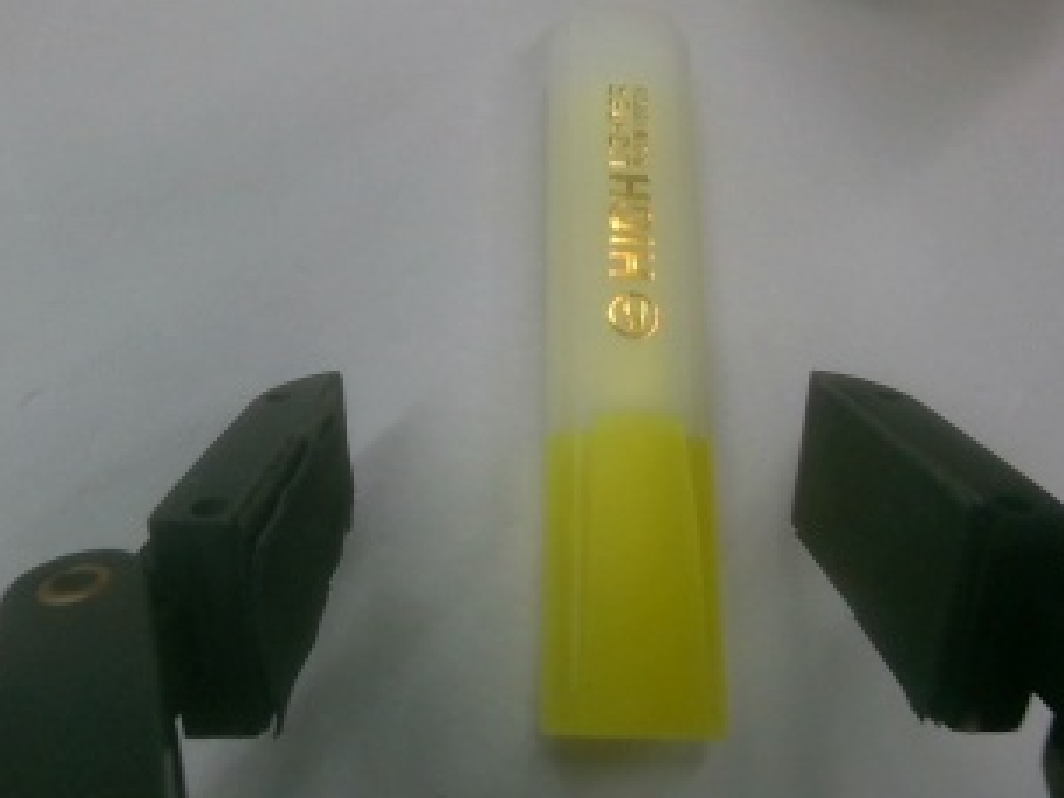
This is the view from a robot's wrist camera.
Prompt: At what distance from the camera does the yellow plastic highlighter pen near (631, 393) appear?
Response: 11.1 centimeters

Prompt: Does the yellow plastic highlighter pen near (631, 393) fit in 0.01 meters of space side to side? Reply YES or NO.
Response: NO

